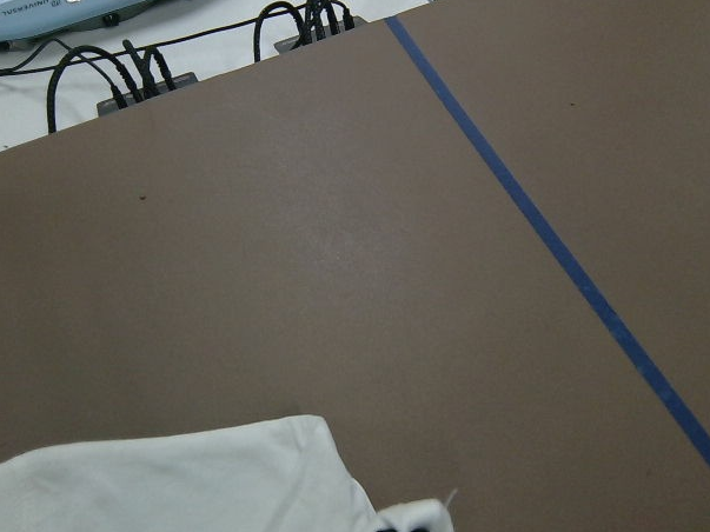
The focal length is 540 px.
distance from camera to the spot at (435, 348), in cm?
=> It's roughly 29.0 cm from the lens.
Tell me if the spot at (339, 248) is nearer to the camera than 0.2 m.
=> no
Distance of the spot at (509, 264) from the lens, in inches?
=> Its depth is about 12.4 in.
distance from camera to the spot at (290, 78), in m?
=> It's about 0.382 m away.
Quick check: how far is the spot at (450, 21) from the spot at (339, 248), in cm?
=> Just about 21.2 cm.
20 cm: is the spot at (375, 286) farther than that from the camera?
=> yes
